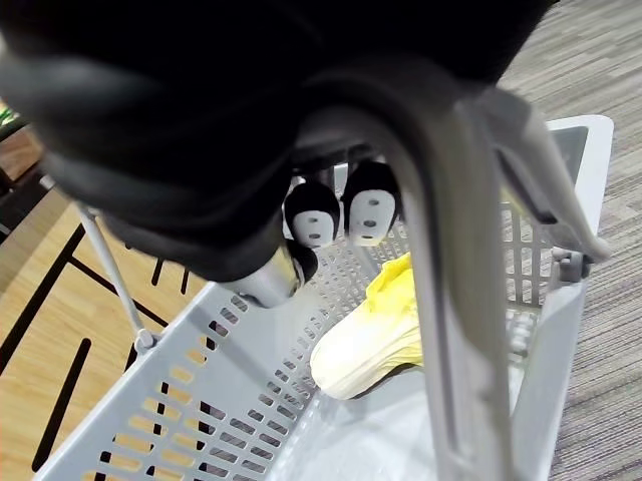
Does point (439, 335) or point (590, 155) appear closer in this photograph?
point (439, 335)

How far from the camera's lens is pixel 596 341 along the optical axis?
1.599ft

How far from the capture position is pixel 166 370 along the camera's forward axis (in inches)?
9.26

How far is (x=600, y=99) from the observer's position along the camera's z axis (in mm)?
869

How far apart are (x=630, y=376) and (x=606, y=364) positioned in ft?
0.102

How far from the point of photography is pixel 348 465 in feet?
0.931

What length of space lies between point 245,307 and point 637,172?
880 mm

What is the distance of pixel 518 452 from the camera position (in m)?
0.112

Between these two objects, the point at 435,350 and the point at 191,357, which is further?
the point at 191,357

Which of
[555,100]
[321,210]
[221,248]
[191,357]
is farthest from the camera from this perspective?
[555,100]

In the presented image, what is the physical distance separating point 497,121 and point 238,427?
31.4 cm

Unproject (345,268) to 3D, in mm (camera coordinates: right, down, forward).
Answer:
(39, 19, 366)

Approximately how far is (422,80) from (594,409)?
2.006 feet

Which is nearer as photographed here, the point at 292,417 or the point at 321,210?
the point at 321,210

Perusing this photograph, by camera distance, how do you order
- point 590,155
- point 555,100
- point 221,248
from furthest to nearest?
point 555,100 > point 590,155 > point 221,248

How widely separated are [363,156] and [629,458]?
589 millimetres

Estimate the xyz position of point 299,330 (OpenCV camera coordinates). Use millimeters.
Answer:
(-15, 86, 333)

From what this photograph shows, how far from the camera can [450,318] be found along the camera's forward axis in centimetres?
6.1

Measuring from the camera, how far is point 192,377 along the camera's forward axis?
0.826 feet

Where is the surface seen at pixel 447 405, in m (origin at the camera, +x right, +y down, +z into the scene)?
(0.031, 0.036, 0.070)

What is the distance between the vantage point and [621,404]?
1.391 feet

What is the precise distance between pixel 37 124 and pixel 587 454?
0.635 metres

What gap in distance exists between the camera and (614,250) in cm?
56.6
